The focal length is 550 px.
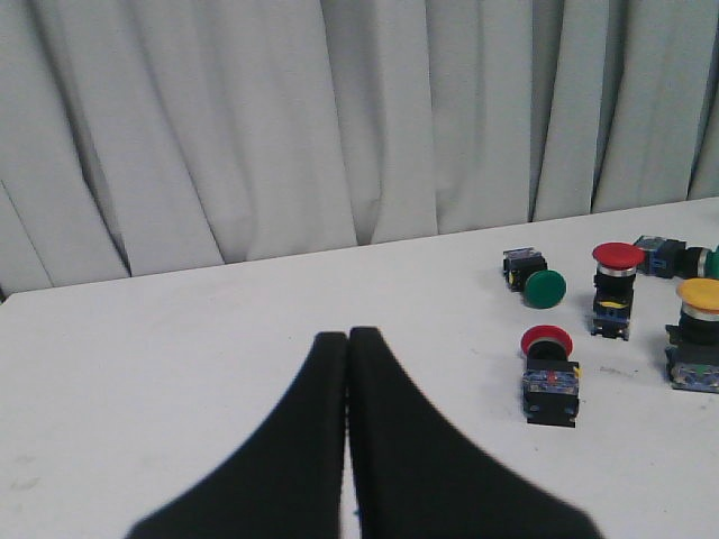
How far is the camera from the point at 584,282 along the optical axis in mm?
566

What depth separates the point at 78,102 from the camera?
0.601 m

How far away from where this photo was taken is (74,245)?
2.135 feet

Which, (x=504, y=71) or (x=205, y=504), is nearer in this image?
(x=205, y=504)

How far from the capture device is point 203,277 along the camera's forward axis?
660 millimetres

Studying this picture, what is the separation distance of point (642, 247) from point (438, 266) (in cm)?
20.8

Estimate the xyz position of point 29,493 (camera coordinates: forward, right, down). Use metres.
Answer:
(0.386, -0.231, 0.174)

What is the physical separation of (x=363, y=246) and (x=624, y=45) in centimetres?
37.4

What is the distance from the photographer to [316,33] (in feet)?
1.857

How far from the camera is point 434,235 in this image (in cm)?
70.5

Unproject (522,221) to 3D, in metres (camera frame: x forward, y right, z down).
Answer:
(0.708, 0.209, -0.029)

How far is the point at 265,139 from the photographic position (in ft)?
2.001

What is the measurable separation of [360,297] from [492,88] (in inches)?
10.77

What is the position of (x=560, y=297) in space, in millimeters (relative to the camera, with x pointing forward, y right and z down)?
(518, 187, 49)

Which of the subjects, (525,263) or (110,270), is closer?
(525,263)

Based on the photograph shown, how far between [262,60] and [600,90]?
1.238 feet

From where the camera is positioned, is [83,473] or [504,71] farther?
[504,71]

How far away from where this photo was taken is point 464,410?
1.356 feet

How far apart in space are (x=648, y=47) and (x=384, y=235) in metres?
0.361

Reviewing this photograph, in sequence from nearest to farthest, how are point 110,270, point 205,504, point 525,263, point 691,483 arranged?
point 205,504 < point 691,483 < point 525,263 < point 110,270

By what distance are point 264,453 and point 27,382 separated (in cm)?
53.4

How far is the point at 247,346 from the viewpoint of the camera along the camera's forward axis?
523 millimetres

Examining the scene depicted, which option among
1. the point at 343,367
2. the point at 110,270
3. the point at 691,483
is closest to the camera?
the point at 343,367
